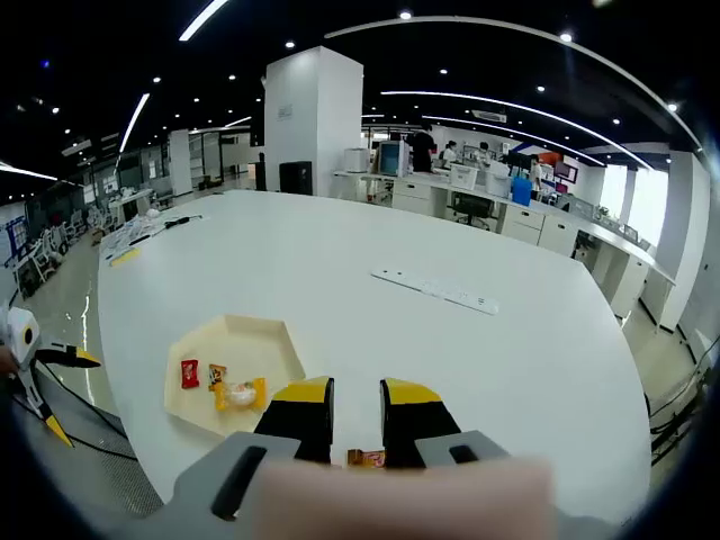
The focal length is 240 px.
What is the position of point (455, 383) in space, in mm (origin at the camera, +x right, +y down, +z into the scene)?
(136, 153, 287)

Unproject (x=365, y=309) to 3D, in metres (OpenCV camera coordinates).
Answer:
(0.014, 0.067, 0.433)

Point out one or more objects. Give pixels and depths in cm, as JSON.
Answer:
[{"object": "square white pillar", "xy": [312, 124], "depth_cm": 250.2}, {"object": "large white oval worktop", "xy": [371, 280], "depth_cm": 52.3}]

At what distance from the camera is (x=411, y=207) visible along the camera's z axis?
7.766ft

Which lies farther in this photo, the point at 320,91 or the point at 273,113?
the point at 273,113

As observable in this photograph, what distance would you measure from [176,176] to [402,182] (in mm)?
7091

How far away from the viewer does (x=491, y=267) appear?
0.600 meters

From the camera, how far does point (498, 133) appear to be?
5.429 m

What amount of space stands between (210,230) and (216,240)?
0.158 meters

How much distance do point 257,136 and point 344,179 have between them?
159.1 cm

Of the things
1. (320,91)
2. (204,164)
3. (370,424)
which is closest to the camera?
(370,424)

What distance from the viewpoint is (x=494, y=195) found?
2.015 m

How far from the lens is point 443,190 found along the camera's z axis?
2705mm

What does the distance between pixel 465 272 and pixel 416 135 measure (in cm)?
440.1

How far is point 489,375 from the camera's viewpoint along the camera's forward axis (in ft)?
0.959

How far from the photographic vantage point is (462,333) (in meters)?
0.376

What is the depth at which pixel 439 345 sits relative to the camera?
1.157 feet

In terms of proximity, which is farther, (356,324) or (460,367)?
(356,324)
